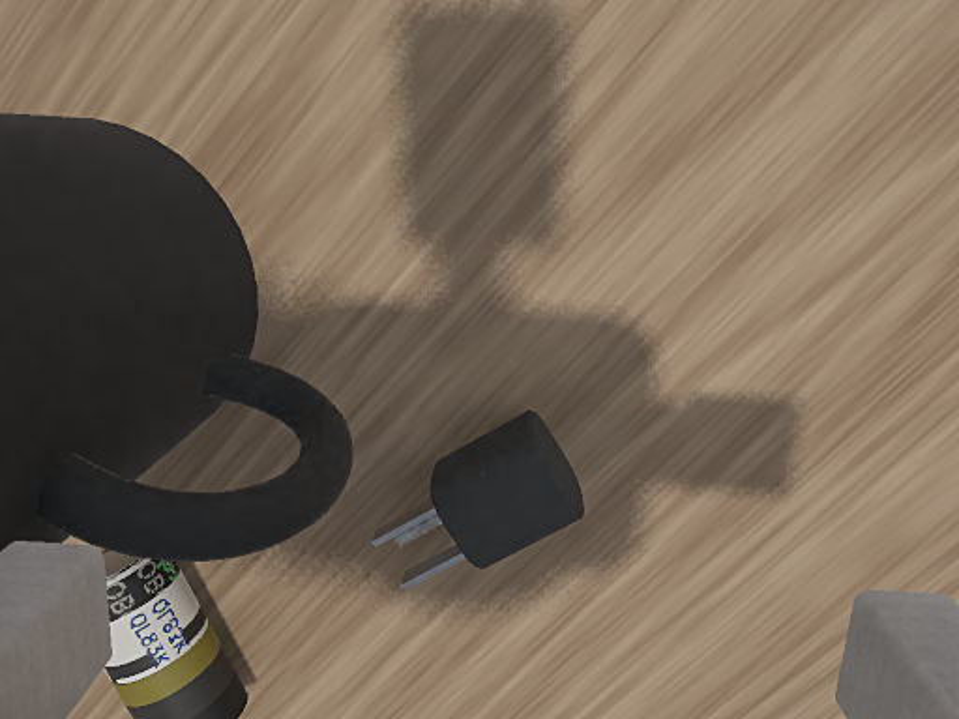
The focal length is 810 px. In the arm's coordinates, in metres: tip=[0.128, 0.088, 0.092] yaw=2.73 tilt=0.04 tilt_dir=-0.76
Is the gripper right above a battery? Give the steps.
Battery: pixel (165, 645)
Where the gripper would land: (500, 394)
Offset right in the image ≈ -0.077 m
Offset up in the image ≈ -0.061 m
Image right, in the arm's axes = (cos(yaw), sin(yaw)) = (cos(2.73), sin(2.73)) = (-0.916, 0.400)
Image up, in the arm's axes = (-sin(yaw), cos(yaw)) = (-0.400, -0.916)
Move = offset right × image right + offset up × image up = -0.077 × (-0.916, 0.400) + (-0.061) × (-0.400, -0.916) = (0.095, 0.025) m
Target = tip + move = (0.128, 0.088) + (0.095, 0.025) = (0.223, 0.113) m
Distance to move = √(0.095² + 0.025²) = 0.098 m
Lined up (within 0.02 m)? 0.098 ≥ 0.02, so no
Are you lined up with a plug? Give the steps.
Plug: pixel (493, 498)
Where the gripper would land: (500, 394)
Offset right in the image ≈ 0.000 m
Offset up in the image ≈ -0.015 m
Image right, in the arm's axes = (cos(yaw), sin(yaw)) = (cos(2.73), sin(2.73)) = (-0.916, 0.400)
Image up, in the arm's axes = (-sin(yaw), cos(yaw)) = (-0.400, -0.916)
Move = offset right × image right + offset up × image up = 0.000 × (-0.916, 0.400) + (-0.015) × (-0.400, -0.916) = (0.006, 0.014) m
Target = tip + move = (0.128, 0.088) + (0.006, 0.014) = (0.134, 0.102) m
Distance to move = √(0.006² + 0.014²) = 0.015 m
Lined up (within 0.02 m)? 0.015 < 0.02, so yes
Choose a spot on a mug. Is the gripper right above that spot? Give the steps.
Mug: pixel (135, 351)
Where the gripper would land: (500, 394)
Offset right in the image ≈ -0.060 m
Offset up in the image ≈ 0.024 m
Image right, in the arm's axes = (cos(yaw), sin(yaw)) = (cos(2.73), sin(2.73)) = (-0.916, 0.400)
Image up, in the arm's axes = (-sin(yaw), cos(yaw)) = (-0.400, -0.916)
Move = offset right × image right + offset up × image up = -0.060 × (-0.916, 0.400) + 0.024 × (-0.400, -0.916) = (0.045, -0.046) m
Target = tip + move = (0.128, 0.088) + (0.045, -0.046) = (0.173, 0.042) m
Distance to move = √(0.045² + (-0.046)²) = 0.064 m
Lined up (within 0.02 m)? 0.064 ≥ 0.02, so no
